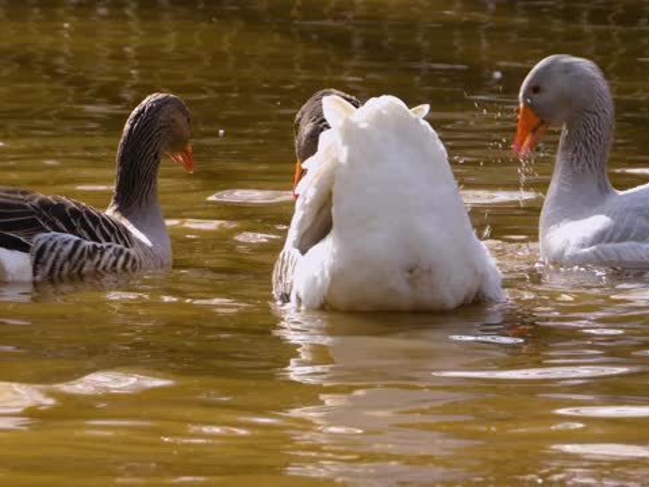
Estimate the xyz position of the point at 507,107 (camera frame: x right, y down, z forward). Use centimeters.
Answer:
(150, -111, 2985)

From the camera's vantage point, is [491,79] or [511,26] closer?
[491,79]

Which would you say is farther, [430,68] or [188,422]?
[430,68]

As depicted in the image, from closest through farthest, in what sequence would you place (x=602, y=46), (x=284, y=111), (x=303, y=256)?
(x=303, y=256), (x=284, y=111), (x=602, y=46)

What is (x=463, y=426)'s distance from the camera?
12.4m

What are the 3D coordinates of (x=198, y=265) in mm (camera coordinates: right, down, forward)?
(-692, 122, 19957)

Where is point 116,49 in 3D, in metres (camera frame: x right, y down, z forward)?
(-2.06, -1.92, 36.14)

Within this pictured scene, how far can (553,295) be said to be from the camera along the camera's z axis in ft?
59.0

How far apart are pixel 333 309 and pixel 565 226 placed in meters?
3.47

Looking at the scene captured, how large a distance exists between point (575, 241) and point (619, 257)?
0.39m

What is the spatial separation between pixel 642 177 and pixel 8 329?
30.1ft

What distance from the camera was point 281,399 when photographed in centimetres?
1320

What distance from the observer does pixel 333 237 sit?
1574 cm

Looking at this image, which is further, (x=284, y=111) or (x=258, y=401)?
(x=284, y=111)

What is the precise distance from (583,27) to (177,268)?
783 inches

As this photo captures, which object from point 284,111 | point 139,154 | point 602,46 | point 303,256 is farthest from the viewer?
point 602,46

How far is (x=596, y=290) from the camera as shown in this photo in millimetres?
18243

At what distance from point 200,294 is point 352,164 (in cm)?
286

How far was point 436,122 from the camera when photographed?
2831 cm

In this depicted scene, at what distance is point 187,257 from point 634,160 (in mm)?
6029

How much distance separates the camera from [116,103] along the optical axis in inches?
1190

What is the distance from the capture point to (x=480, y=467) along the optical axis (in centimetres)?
1135

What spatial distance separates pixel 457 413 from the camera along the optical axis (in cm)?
1276
